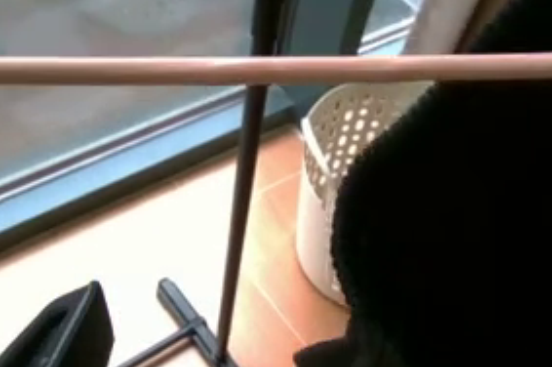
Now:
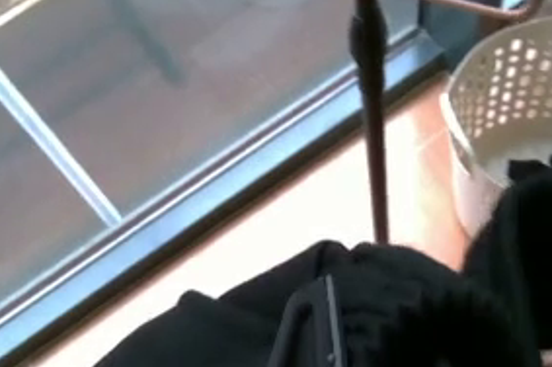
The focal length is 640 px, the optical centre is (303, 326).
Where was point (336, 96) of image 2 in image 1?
[183, 127]
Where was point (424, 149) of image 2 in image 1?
[267, 192]
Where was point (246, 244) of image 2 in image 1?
[69, 261]
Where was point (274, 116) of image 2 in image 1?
[114, 135]
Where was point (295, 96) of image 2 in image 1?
[140, 120]
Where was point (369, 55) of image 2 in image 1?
out of view
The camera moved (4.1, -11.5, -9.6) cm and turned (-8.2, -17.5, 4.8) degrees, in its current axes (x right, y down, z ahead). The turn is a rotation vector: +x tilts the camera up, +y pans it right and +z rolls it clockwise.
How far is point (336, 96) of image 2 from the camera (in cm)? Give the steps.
In image 1: (183, 127)
Lens distortion: small
Corrected for the turn = (183, 127) rotated by (8.2, 17.5, -4.8) degrees = (358, 28)
Parallax in y = 28 - 96 = -68 px
Pixels from centre = 28 - 326 = -298 px
Depth = (focal length × move down - pixels from centre × move ahead) / parallax = (640 × (-11.5) - (-298) × (-9.6)) / (-68) = (-7360 - 2860.8) / (-68) = -10220.8 / (-68) = 150.3 cm
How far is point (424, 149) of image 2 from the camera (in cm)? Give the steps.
In image 1: (267, 192)
Lens distortion: small
Corrected for the turn = (267, 192) rotated by (8.2, 17.5, -4.8) degrees = (452, 82)
Parallax in y = 82 - 149 = -67 px
Pixels from centre = 82 - 326 = -244 px
Depth = (focal length × move down - pixels from centre × move ahead) / parallax = (640 × (-11.5) - (-244) × (-9.6)) / (-67) = (-7360 - 2342.4) / (-67) = -9702.4 / (-67) = 144.8 cm
